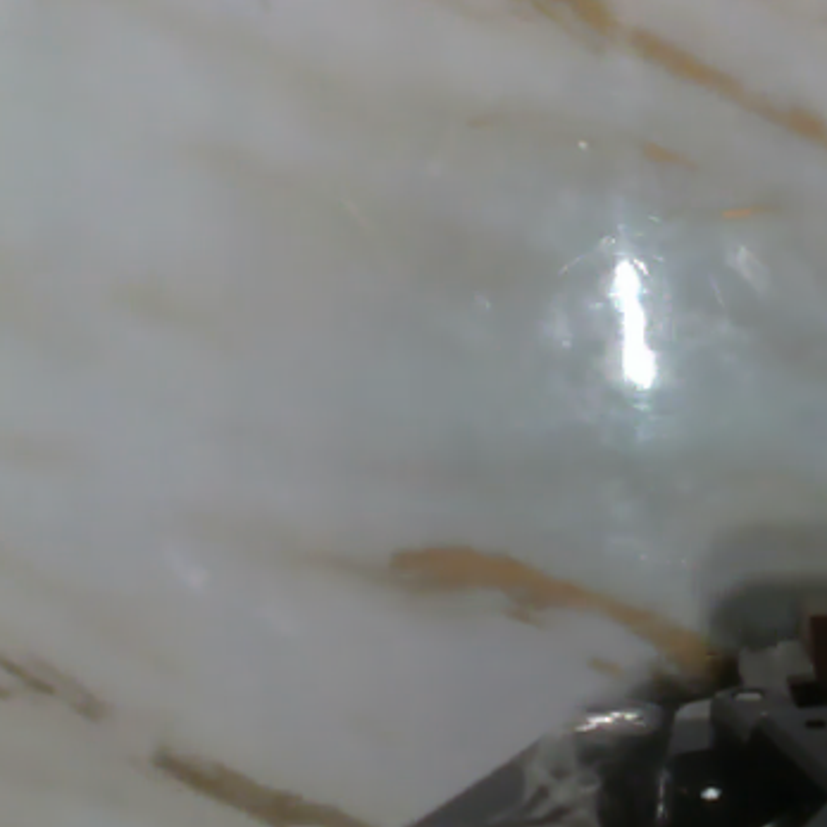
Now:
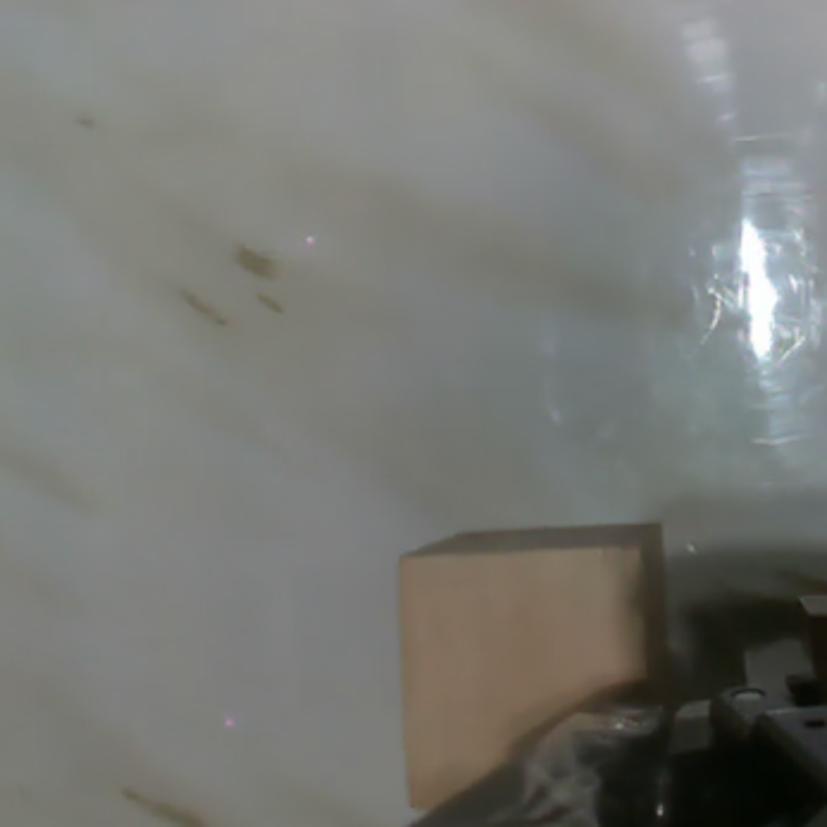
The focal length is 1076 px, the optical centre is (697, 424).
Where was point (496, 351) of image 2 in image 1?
out of view
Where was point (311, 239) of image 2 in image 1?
out of view
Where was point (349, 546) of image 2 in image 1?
out of view
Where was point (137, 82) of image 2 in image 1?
out of view
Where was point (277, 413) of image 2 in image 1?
out of view
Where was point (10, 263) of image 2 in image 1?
out of view
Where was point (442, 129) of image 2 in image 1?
out of view
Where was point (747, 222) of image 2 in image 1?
out of view
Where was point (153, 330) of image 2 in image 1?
out of view
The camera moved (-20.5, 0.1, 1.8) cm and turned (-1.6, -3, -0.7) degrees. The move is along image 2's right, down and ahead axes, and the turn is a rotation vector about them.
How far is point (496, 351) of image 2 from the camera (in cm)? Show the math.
In image 1: out of view, so can't triangulate
Depth ≈ 26.2 cm
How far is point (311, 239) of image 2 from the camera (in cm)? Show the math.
In image 1: out of view, so can't triangulate
Depth ≈ 26.5 cm
